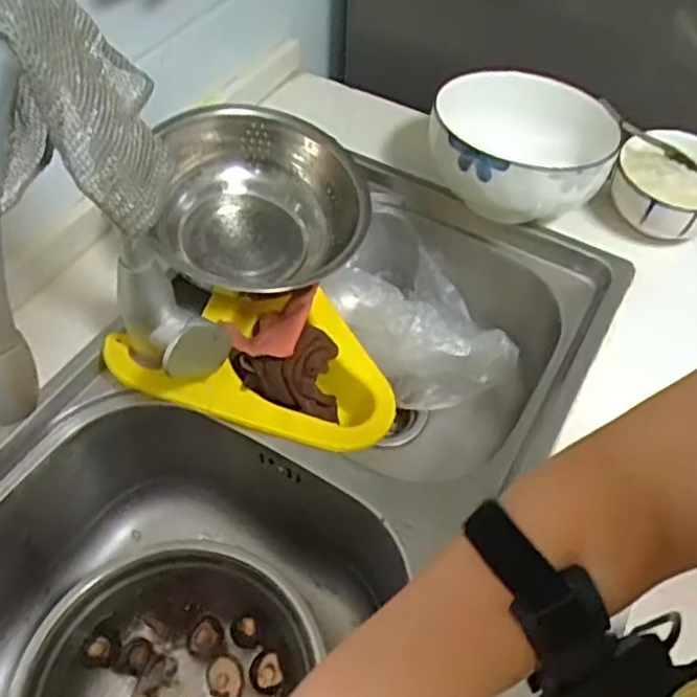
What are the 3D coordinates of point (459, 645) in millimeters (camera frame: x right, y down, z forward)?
(46, 123, 288)

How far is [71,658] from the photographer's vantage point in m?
0.61

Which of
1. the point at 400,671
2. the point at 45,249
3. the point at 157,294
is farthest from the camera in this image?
the point at 45,249

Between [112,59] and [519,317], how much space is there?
20.99 inches

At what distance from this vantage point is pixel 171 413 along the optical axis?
607mm

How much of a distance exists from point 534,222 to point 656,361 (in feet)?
0.60

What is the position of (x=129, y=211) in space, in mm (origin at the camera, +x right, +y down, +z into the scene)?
(-110, -68, 347)

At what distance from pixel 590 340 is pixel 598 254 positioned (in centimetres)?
10.1

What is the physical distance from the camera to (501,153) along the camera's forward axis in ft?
2.65

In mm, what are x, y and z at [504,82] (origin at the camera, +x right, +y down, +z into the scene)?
(158, -269, 702)

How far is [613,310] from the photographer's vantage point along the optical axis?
2.266 ft

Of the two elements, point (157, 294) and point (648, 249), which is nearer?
point (157, 294)

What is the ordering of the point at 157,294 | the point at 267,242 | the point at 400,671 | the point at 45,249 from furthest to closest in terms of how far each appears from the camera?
the point at 267,242 > the point at 45,249 > the point at 157,294 > the point at 400,671

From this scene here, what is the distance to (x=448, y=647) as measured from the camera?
28.7 cm

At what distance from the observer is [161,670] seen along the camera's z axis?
2.022 feet

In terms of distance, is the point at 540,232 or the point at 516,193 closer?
the point at 516,193

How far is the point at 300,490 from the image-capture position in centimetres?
61.8

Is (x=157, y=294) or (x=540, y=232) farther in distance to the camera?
(x=540, y=232)

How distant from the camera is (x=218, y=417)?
0.60 m

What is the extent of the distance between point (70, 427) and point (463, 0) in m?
0.55

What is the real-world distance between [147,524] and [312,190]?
0.38 metres

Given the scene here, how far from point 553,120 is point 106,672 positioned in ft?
2.23

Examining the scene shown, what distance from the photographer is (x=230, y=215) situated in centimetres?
72.1
